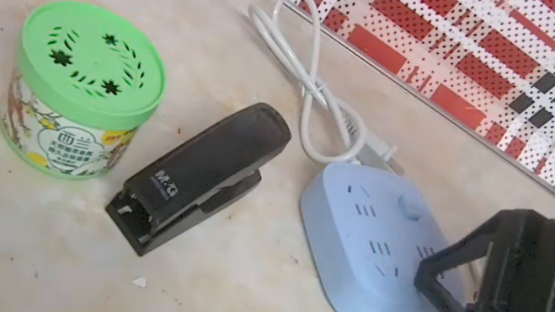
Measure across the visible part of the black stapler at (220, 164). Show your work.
Actual size ≈ 10.5 cm
Edges: (118, 229), (286, 124)
Size in pixels = √((286 - 118)² + (229 - 124)²) = 198 px
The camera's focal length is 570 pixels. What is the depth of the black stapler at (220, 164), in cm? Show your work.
Depth = focal length · actual size / size in pixels = 570 · 10.5 / 198 = 30.2 cm
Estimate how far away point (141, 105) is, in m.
0.265
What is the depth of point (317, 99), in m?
0.425
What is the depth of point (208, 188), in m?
0.277
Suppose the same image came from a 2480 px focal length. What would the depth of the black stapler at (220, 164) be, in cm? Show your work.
Depth = focal length · actual size / size in pixels = 2480 · 10.5 / 198 = 131.5 cm
